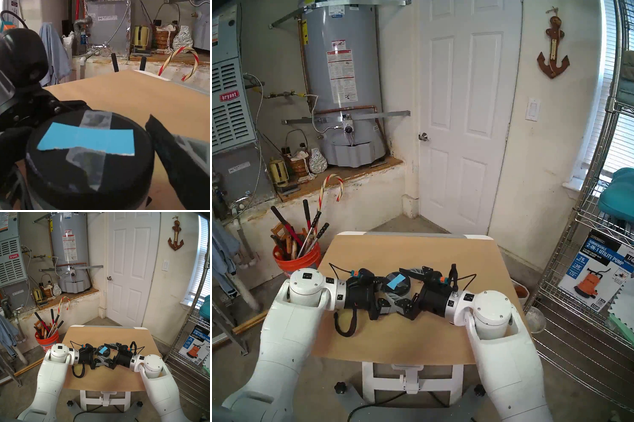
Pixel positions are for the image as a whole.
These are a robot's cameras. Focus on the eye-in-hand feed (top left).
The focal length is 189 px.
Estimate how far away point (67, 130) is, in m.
0.10
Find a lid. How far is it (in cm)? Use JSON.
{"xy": [89, 177], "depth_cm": 7.9}
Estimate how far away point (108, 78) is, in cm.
42.4
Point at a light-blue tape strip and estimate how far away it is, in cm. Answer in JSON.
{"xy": [86, 140], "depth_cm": 9.8}
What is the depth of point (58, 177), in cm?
7.8
